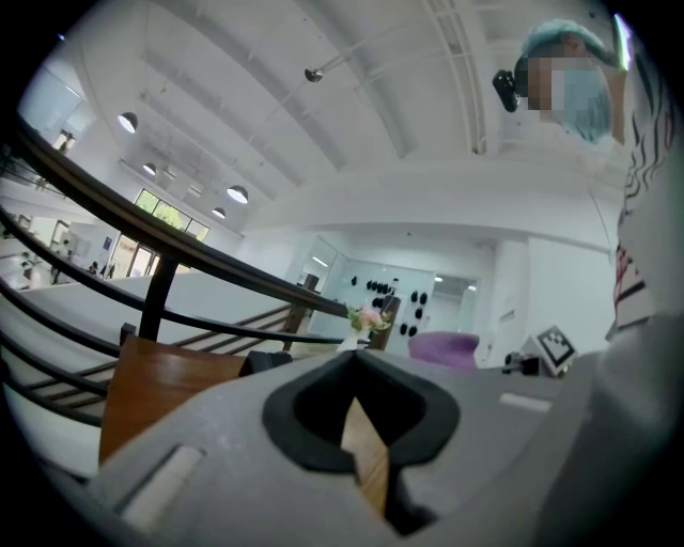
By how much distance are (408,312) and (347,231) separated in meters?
2.813

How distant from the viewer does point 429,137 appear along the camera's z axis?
230.9 cm

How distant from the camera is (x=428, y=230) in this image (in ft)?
6.897

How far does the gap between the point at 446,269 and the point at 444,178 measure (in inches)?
99.49

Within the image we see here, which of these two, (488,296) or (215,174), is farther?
(215,174)

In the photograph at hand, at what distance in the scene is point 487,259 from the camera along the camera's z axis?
3526 millimetres

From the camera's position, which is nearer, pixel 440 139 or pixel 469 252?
pixel 440 139

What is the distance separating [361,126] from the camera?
253.3 cm

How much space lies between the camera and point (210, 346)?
1.451 m

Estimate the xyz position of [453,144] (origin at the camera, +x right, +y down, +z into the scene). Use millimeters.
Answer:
(1921, -2411, 2197)

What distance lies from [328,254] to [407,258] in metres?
2.357

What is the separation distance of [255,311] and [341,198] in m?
2.620

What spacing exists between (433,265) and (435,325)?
174.5cm

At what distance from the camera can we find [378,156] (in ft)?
10.151

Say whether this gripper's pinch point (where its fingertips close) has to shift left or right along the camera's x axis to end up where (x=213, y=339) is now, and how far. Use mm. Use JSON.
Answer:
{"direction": "left", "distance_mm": 1622}

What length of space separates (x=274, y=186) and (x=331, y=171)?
209.8cm

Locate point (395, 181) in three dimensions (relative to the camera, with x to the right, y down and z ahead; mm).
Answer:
(822, -1675, 2595)

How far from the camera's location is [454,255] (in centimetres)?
394.2

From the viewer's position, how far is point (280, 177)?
13.606 ft

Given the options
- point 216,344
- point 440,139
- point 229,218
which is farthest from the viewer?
point 229,218

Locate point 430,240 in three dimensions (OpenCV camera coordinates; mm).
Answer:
(2314, -972, 4333)

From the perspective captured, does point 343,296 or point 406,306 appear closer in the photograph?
point 406,306

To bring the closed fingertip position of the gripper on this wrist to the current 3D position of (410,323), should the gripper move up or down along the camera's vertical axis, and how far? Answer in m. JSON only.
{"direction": "down", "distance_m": 1.277}

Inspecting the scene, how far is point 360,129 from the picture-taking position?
8.552 feet

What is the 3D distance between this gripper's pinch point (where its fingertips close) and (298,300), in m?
0.719

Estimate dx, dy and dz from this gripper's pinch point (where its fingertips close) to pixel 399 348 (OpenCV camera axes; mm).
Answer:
(1320, 1960, 3927)

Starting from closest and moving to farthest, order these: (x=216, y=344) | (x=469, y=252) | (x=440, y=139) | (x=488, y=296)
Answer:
1. (x=216, y=344)
2. (x=440, y=139)
3. (x=488, y=296)
4. (x=469, y=252)
